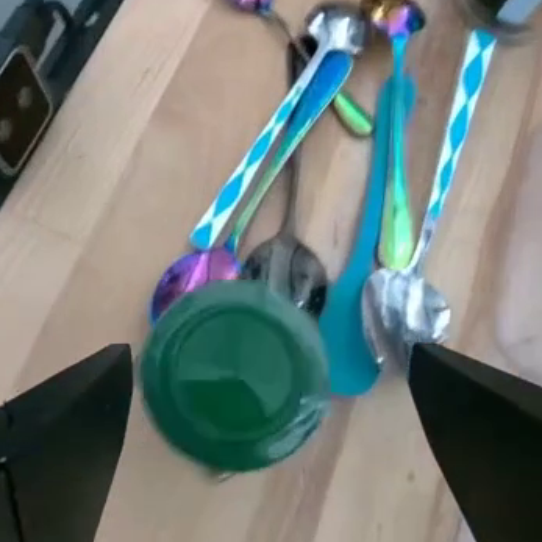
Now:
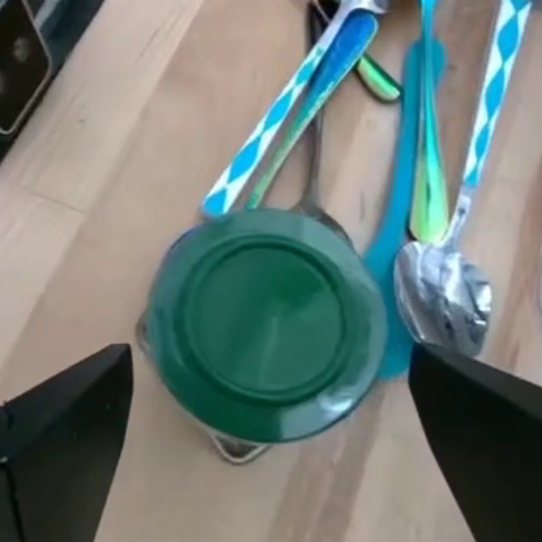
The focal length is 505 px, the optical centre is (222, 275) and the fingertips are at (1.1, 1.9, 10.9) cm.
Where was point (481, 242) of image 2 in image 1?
[443, 268]
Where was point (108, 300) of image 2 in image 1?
[106, 322]
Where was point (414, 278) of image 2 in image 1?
[379, 305]
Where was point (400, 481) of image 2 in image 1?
[365, 483]
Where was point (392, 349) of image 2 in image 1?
[354, 372]
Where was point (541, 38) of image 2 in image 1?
[504, 72]
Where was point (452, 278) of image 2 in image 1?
[413, 305]
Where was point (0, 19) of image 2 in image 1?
[6, 74]
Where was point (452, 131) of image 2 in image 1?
[419, 163]
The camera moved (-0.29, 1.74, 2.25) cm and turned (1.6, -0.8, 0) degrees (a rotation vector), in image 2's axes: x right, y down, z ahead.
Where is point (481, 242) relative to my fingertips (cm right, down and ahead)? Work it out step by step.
Same point in image 1: (443, 268)
Lens distortion: small
Corrected for the turn = (443, 268) rotated by (-1.6, 0.8, 0) degrees = (451, 282)
Disparity in y = 282 - 242 = 40 px
Pixels from centre = 282 - 275 = 7 px
Depth = (focal length × move down - pixels from centre × move ahead) / disparity = (505 × 1.74 - 7 × 2.25) / 40 = (878.7 - 15.75) / 40 = 862.95 / 40 = 21.6 cm
Right of the camera = (x - centre x) × depth / focal length = (481 - 222) × 21.6 / 505 = 11.1 cm
Down from the camera = (y - centre y) × depth / focal length = (242 - 275) × 21.6 / 505 = -1.4 cm
Offset = (right, down, depth) - fingertips = (11.1, -1.4, 21.6) - (1.1, 1.9, 10.9) = (10.0, -3.3, 10.7) cm
If I closed now, would that point be between the fingertips? no
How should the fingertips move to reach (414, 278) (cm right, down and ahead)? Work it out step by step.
Same point in image 1: (379, 305)
Lens distortion: small
Corrected for the turn = (379, 305) rotated by (-1.6, 0.8, 0) degrees = (387, 319)
Disparity in y = 319 - 278 = 41 px
Pixels from centre = 319 - 275 = 44 px
Depth = (focal length × move down - pixels from centre × move ahead) / disparity = (505 × 1.74 - 44 × 2.25) / 41 = (878.7 - 99) / 41 = 779.7 / 41 = 19.0 cm
Right of the camera = (x - centre x) × depth / focal length = (414 - 222) × 19.0 / 505 = 7.2 cm
Down from the camera = (y - centre y) × depth / focal length = (278 - 275) × 19.0 / 505 = 0.1 cm
Offset = (right, down, depth) - fingertips = (7.2, 0.1, 19.0) - (1.1, 1.9, 10.9) = (6.1, -1.8, 8.1) cm
If I closed now, would that point be between the fingertips? no
